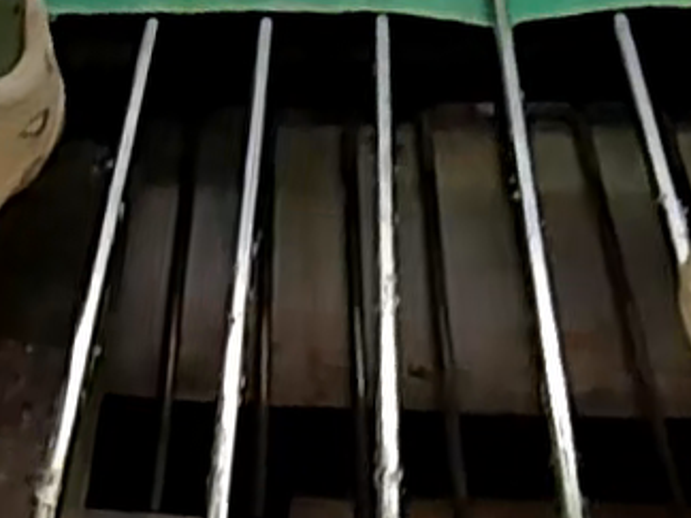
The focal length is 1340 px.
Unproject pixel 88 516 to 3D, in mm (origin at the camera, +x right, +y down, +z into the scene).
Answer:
(-161, 161, 835)

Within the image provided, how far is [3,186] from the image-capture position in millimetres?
649

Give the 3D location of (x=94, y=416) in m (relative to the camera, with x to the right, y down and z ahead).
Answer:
(-0.173, 0.109, 0.917)

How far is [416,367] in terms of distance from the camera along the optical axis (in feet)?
3.41

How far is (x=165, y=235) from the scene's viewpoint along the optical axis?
1.12 m

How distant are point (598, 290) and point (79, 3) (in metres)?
0.49

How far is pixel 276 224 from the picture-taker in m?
1.12

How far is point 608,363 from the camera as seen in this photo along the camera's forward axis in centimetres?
105.5

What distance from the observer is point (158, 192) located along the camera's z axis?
45.95 inches

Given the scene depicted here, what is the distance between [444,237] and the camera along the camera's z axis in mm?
1139

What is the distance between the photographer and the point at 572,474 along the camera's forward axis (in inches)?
22.23

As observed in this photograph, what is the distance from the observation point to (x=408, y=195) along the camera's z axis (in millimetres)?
1173

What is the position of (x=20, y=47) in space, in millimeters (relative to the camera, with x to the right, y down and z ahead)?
(-163, -106, 657)
